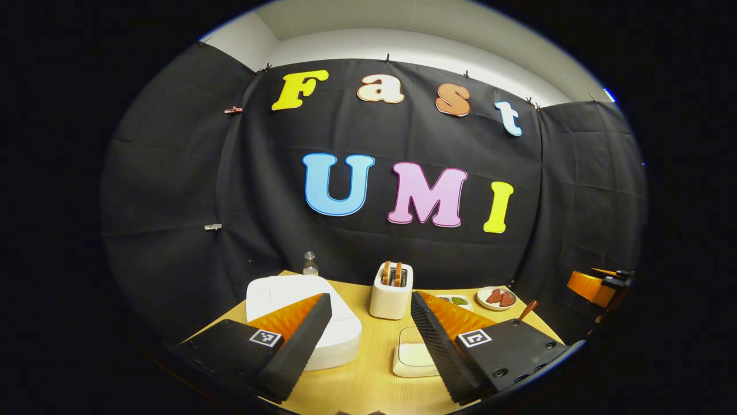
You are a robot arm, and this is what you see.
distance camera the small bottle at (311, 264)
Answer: About 68.2 centimeters from the camera.
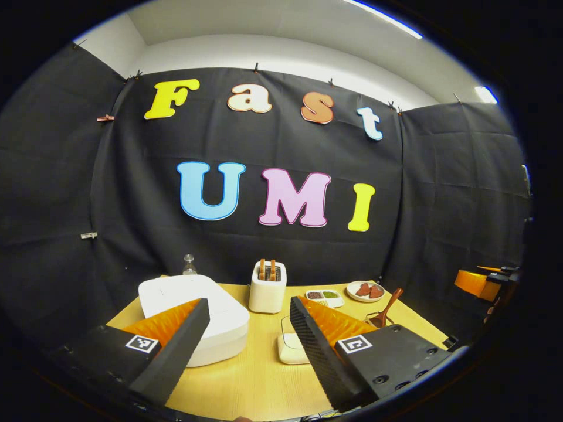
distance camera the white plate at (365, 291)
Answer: About 73.9 centimeters from the camera.
